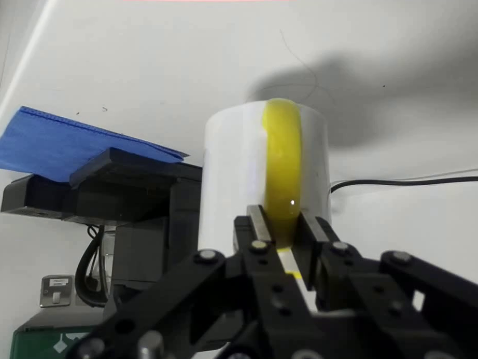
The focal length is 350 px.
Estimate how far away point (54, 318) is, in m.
1.01
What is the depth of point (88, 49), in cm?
25.2
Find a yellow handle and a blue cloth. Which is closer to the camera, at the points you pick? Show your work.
Yellow handle: pixel (282, 118), depth ≈ 16.6 cm
Blue cloth: pixel (49, 144), depth ≈ 43.6 cm
Compare the depths: 16.6 < 43.6
Closer to the camera: yellow handle
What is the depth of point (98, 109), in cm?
34.3
